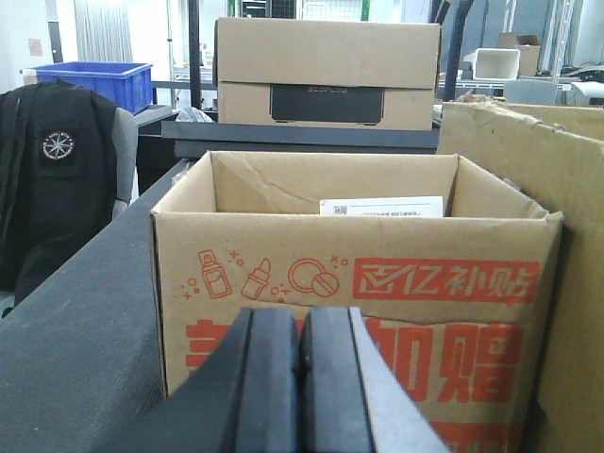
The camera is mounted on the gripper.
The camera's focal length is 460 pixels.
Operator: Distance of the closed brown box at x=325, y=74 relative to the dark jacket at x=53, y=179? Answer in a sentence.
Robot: The distance is about 0.705 metres.
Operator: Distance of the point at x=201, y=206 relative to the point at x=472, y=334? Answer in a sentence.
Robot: The distance is about 0.194 metres.
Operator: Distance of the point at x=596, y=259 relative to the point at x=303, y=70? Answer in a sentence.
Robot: The distance is about 0.825 metres.
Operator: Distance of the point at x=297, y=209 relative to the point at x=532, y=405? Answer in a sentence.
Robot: The distance is about 0.208 metres.
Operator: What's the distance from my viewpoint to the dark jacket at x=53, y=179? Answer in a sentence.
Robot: I'd say 1.142 metres.
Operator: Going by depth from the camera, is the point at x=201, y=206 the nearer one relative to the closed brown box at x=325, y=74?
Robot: yes
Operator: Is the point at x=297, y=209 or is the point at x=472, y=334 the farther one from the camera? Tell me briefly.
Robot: Looks like the point at x=297, y=209.
